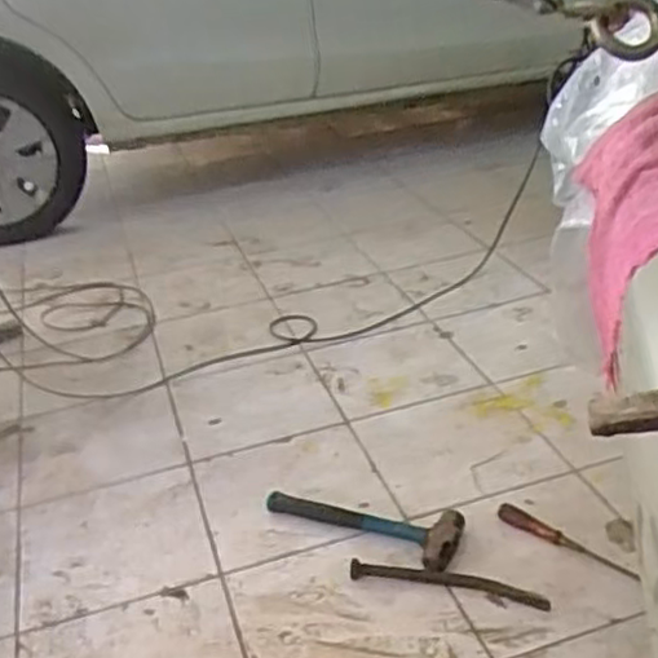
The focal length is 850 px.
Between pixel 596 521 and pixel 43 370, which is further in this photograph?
pixel 43 370

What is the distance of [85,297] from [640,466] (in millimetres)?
1598

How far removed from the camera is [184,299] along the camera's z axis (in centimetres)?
230.7

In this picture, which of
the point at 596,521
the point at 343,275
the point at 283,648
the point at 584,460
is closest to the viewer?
the point at 283,648

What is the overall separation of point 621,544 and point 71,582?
86.7cm

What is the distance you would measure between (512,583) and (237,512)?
1.594 ft

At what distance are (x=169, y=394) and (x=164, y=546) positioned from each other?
518mm

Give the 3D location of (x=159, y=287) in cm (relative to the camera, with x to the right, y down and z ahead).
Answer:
(-54.2, -13.2, 272.2)

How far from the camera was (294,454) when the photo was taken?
62.93 inches

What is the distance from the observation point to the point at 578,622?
3.844 ft

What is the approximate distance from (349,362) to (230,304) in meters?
0.52

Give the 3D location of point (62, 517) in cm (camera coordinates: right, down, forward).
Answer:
(-47.4, 33.6, 150.2)

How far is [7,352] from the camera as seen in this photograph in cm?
208.1

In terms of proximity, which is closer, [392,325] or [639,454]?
[639,454]

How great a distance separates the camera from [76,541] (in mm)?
1439

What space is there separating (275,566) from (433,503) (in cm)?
30.6

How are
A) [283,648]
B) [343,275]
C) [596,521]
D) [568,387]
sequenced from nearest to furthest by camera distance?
[283,648], [596,521], [568,387], [343,275]

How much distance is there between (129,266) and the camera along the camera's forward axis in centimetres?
253.8

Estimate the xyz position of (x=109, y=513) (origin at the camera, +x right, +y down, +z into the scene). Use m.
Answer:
(-0.392, 0.330, 1.506)

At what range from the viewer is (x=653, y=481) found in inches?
54.19

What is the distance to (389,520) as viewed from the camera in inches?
53.98

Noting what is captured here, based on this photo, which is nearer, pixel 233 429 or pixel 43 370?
pixel 233 429

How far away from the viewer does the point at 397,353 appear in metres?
1.89
